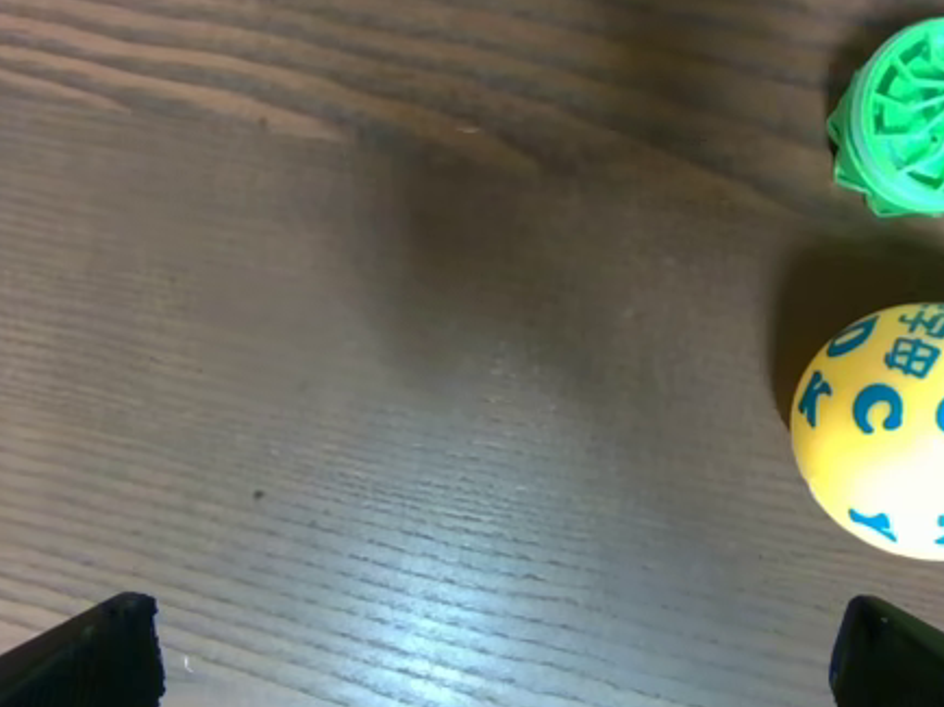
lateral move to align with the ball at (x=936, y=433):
10 centimeters to the right.
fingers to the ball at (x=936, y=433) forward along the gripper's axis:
7 centimeters.
